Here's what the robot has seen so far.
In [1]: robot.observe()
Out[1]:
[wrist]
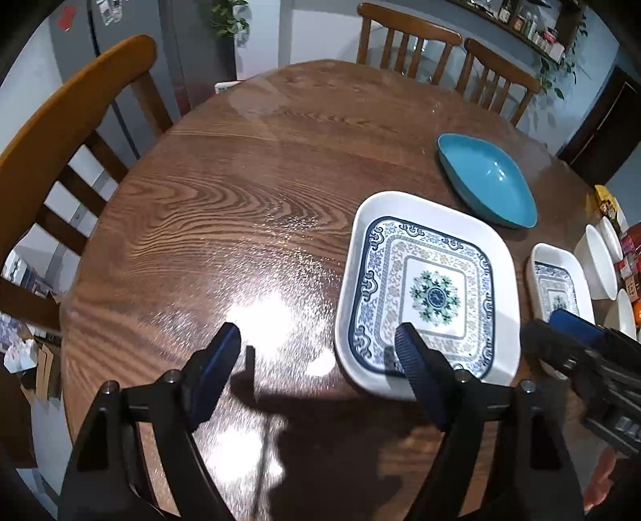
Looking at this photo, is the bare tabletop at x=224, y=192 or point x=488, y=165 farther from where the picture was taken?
My answer is point x=488, y=165.
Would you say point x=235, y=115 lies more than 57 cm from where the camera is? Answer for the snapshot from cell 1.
No.
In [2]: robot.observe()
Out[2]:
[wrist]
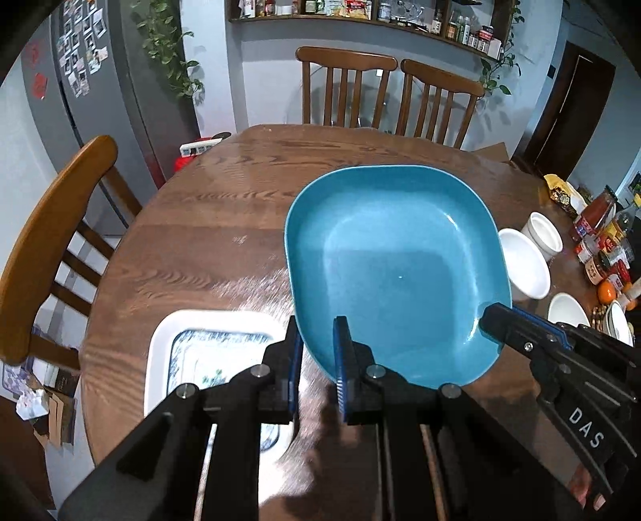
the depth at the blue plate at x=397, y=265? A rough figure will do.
Estimated at 14 cm.
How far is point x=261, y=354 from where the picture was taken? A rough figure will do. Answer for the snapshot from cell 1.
Roughly 14 cm.
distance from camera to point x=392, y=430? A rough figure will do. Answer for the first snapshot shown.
12 cm from the camera.
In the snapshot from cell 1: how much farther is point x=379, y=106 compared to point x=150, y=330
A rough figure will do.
15 cm more distance.
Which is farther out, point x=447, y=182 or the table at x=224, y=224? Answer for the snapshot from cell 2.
The table at x=224, y=224, by depth.
